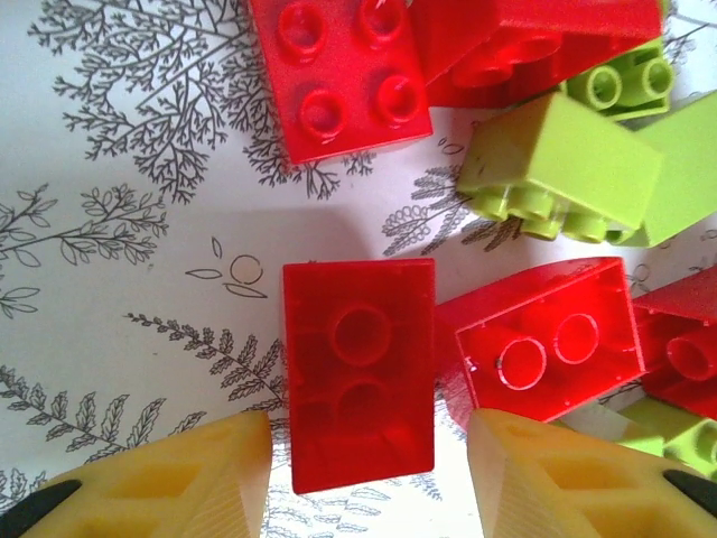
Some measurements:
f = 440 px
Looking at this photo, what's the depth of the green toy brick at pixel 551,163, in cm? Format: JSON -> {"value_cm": 8.8}
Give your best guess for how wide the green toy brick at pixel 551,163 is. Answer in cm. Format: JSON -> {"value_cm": 4.2}
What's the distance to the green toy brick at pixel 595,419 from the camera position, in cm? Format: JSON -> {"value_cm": 11.5}
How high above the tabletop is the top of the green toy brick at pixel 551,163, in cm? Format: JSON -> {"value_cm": 3.2}
